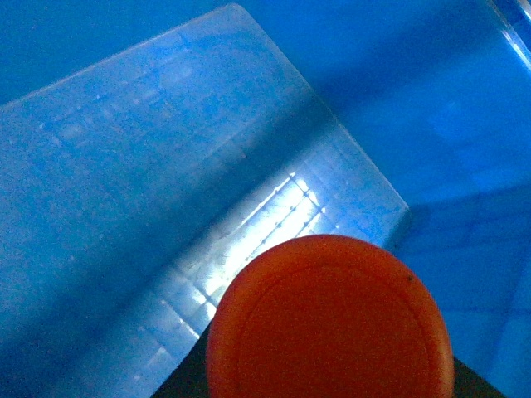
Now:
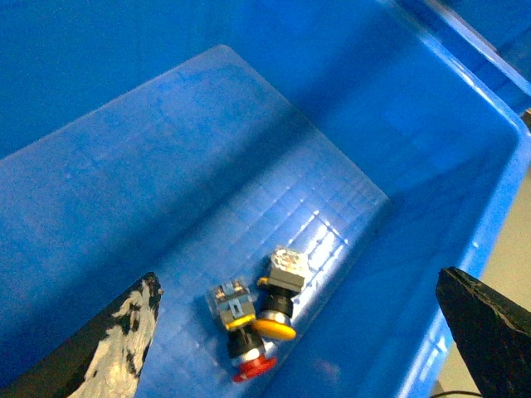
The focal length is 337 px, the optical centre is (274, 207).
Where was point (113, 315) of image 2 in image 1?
on the gripper
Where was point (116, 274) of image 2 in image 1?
[99, 303]
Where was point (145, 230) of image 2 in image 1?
[137, 242]
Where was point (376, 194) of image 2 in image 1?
[397, 203]
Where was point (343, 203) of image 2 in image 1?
[365, 213]
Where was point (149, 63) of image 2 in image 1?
[148, 18]
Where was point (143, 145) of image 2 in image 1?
[135, 128]
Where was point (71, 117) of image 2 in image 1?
[37, 82]
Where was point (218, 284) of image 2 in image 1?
hidden
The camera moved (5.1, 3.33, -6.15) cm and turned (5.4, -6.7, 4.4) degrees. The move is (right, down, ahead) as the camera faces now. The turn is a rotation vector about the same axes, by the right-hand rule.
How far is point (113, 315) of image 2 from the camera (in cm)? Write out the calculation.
Same point in image 1: it moves with the camera, so can't triangulate
Depth ≈ 7.6 cm
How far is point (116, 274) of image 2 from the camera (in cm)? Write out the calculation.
Same point in image 1: (99, 303)
Lens distortion: small
Without the rotation = (99, 303) rotated by (-5.4, 6.7, -4.4) degrees = (150, 344)
Parallax in y = 344 - 274 = 70 px
Pixels from centre = 344 - 207 = 137 px
Depth = (focal length × move down - pixels from centre × move ahead) / parallax = (337 × 3.33 - 137 × (-6.15)) / 70 = (1122.21 - (-842.55)) / 70 = 1964.76 / 70 = 28.1 cm
